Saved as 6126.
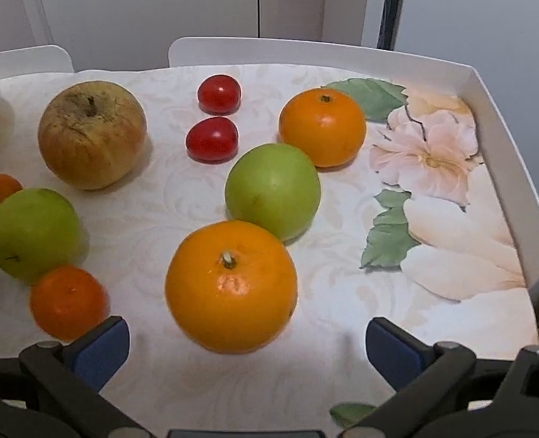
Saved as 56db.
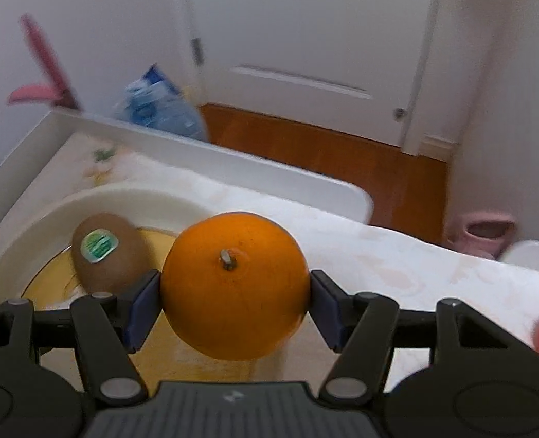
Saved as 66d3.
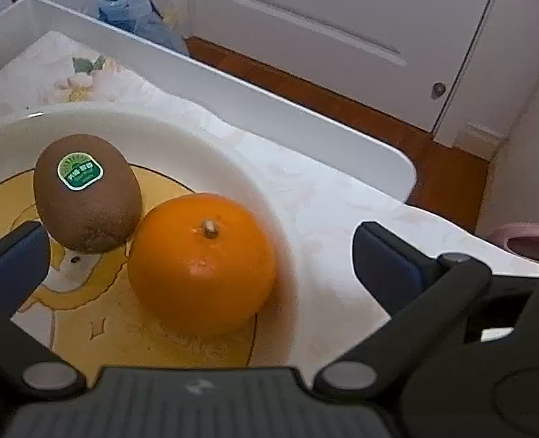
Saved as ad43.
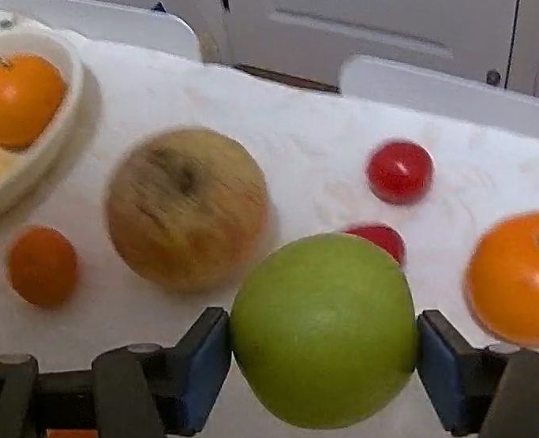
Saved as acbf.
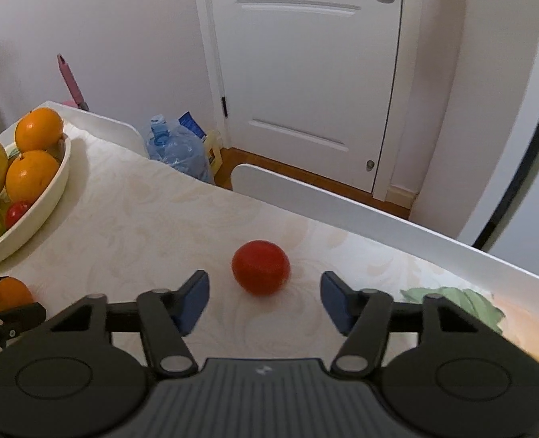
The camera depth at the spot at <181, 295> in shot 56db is 123 millimeters.
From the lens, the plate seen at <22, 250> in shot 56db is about 221 millimeters away.
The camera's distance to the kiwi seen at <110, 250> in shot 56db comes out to 205 millimeters.
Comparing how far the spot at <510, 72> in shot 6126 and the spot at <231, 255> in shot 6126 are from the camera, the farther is the spot at <510, 72> in shot 6126.
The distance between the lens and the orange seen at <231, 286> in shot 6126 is 160 millimeters.
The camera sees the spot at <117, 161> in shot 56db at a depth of 285 millimeters.
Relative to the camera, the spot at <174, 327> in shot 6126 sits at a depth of 194 millimeters.
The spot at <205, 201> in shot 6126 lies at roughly 248 millimeters from the camera.
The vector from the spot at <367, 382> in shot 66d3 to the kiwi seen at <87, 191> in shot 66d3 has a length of 178 millimeters.
